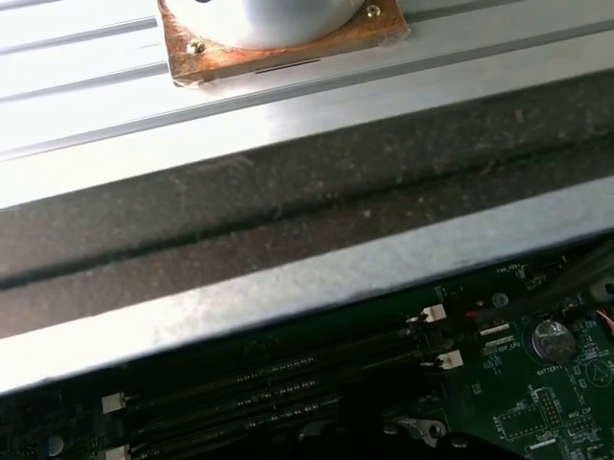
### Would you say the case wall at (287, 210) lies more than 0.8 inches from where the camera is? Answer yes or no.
yes

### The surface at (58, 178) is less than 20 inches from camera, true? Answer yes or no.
yes

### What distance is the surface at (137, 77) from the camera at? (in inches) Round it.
I'd say 10 inches.

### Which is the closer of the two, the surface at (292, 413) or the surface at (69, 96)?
The surface at (292, 413) is closer.

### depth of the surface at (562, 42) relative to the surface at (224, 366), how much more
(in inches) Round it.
The gap is 3 inches.

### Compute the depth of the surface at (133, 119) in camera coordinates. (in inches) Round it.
Depth: 9 inches.

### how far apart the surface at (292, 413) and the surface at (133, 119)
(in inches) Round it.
Looks like 8 inches.

